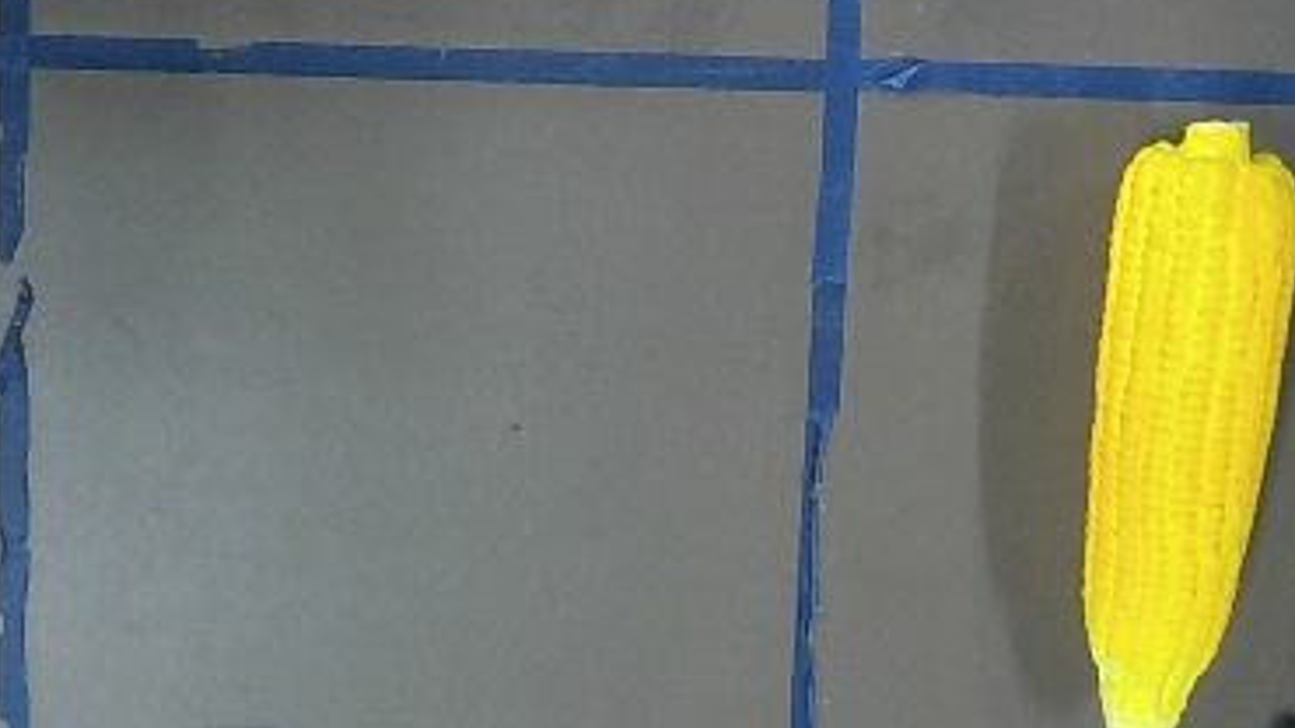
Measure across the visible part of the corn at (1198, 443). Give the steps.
Actual span ≈ 4.6 cm
Endpoints: (1093, 432), (1263, 451)
Span in the image = √((1263 − 1093)² + (451 − 432)²) = 171 px
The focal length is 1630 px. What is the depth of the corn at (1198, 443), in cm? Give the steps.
Distance = focal length × actual span ÷ span in the image = 1630 × 4.6 ÷ 171 = 43.8 cm
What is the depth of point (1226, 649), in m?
0.500
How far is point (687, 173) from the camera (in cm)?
48.3
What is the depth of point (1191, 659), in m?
0.462
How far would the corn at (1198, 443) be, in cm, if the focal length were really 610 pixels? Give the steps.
Distance = focal length × actual span ÷ span in the image = 610 × 4.6 ÷ 171 = 16.4 cm
